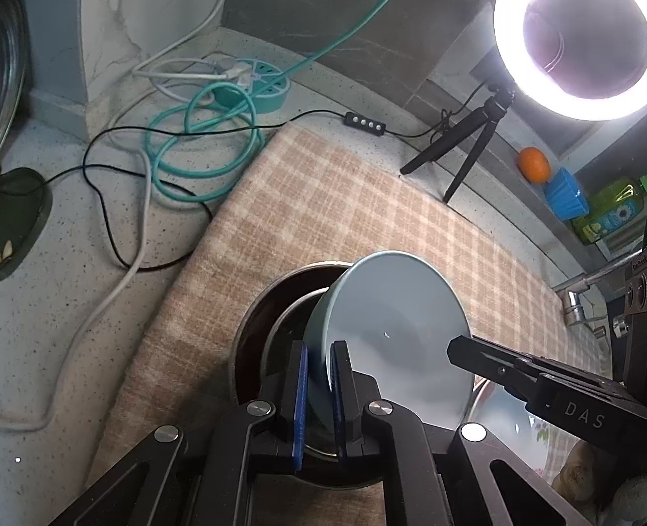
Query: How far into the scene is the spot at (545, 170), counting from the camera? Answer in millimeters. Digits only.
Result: 439
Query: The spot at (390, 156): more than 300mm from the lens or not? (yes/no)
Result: yes
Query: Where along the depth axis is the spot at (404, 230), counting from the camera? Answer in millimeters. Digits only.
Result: 340
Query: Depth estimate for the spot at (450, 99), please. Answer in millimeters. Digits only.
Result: 480
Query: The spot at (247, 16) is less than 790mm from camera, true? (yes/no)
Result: yes
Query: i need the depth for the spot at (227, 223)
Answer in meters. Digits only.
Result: 0.249
